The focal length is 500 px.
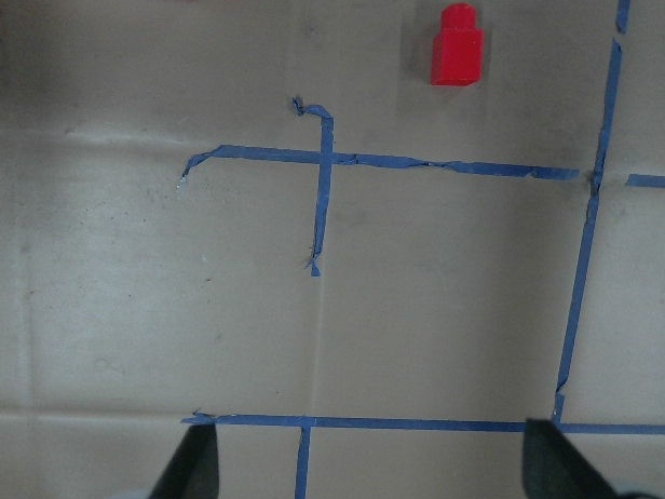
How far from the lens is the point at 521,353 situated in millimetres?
466

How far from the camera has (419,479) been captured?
1.591ft

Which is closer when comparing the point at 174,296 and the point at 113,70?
the point at 113,70

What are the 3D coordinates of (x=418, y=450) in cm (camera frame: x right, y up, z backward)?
(8.2, -19.2, -47.9)

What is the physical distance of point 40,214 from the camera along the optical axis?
41.0cm

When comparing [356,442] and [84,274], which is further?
[356,442]

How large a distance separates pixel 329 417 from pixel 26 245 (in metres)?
0.302

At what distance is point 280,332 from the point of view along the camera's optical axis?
1.461 feet

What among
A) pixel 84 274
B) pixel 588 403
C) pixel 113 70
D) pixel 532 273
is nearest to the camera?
pixel 113 70

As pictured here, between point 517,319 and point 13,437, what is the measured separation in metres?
0.468

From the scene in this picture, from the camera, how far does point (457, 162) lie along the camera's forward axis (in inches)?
16.83

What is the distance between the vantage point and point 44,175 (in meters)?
0.405

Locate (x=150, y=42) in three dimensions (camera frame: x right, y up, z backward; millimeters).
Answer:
(-142, 161, -391)

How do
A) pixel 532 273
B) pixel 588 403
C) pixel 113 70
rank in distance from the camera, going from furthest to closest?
pixel 588 403 → pixel 532 273 → pixel 113 70

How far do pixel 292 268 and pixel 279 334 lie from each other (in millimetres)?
61

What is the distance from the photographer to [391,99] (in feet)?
1.356

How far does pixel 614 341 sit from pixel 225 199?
0.381m

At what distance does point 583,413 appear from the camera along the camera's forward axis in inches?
19.04

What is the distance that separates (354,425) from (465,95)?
0.309 m

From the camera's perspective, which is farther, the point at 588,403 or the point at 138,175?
the point at 588,403

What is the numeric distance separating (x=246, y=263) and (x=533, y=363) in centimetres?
28.1

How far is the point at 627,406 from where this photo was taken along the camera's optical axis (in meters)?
0.486

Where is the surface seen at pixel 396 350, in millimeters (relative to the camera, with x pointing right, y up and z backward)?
(58, -92, -457)
